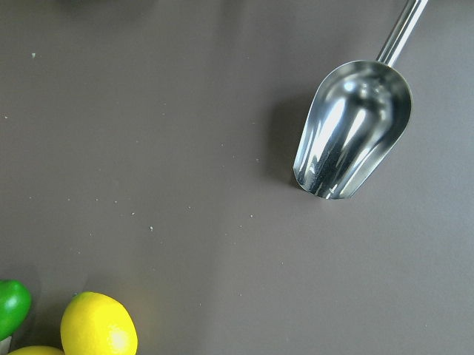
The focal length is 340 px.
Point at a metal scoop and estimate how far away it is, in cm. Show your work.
Location: (361, 106)
Endpoints: (325, 79), (410, 112)
Size in pixels = sqrt((410 - 325)^2 + (112 - 79)^2) = 91 px
Real size: about 8.9 cm
Distance = focal length * real size / size in pixels = 340 * 8.9 / 91 = 33.3 cm
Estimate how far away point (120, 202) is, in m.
0.389
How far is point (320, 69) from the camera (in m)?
0.390
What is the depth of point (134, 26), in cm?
40.8
